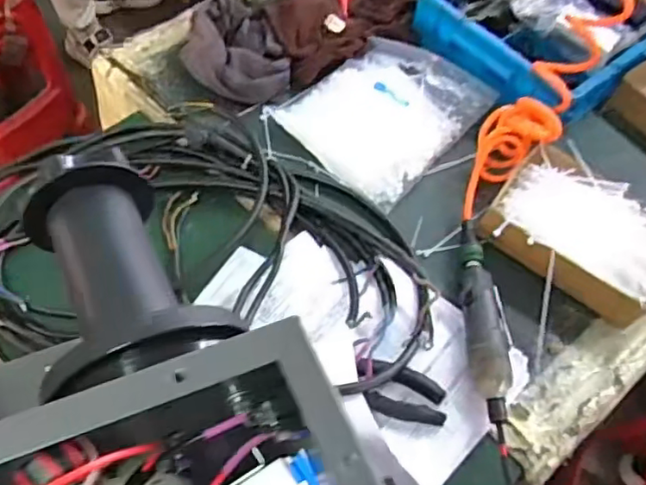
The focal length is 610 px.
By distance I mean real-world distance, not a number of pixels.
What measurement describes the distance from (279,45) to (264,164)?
8.88 inches

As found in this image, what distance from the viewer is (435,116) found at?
86.1cm

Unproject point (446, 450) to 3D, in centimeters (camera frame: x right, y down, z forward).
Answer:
(12.5, 21.8, 63.2)

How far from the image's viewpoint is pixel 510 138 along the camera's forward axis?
846 mm

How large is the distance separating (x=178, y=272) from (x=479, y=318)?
33.6 cm

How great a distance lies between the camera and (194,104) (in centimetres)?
84.0

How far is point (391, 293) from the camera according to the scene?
2.297 feet

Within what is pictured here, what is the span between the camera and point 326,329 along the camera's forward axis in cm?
67.8

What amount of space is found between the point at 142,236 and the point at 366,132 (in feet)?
1.783

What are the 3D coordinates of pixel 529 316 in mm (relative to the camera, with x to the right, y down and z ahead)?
(226, 88, 722)

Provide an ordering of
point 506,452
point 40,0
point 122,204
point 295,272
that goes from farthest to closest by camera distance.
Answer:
1. point 40,0
2. point 295,272
3. point 506,452
4. point 122,204

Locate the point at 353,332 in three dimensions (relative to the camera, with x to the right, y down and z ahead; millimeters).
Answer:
(29, 101, 671)

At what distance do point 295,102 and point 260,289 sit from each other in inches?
12.56

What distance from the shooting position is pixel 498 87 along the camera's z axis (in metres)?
0.909

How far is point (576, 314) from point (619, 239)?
0.406ft

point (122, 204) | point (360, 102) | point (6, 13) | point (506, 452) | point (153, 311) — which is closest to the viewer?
point (153, 311)

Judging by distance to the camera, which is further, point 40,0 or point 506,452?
point 40,0

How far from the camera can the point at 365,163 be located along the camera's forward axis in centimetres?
81.4

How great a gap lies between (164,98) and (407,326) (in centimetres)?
45.0

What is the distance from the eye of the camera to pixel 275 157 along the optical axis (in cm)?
82.0

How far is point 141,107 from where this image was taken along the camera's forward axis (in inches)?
33.60

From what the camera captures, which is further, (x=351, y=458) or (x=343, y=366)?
(x=343, y=366)

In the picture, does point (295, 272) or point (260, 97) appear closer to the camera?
point (295, 272)
